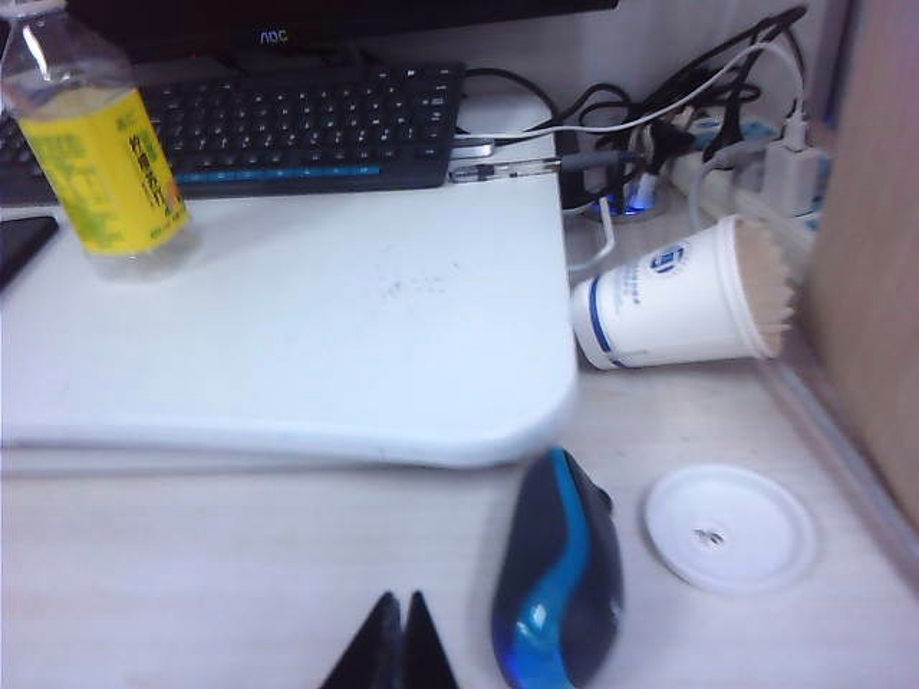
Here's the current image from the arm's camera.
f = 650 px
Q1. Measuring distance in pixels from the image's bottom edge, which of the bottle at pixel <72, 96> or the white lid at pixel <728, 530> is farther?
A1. The bottle.

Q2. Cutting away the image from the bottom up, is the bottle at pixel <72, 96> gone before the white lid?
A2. No.

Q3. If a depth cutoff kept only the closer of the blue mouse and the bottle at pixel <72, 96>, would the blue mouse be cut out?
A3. No.

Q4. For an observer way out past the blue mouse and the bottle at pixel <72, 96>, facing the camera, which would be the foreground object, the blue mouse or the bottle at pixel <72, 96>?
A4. The bottle.

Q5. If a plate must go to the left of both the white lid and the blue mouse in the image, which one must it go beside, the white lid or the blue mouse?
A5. The blue mouse.

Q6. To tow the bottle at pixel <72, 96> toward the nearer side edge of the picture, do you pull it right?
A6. No.

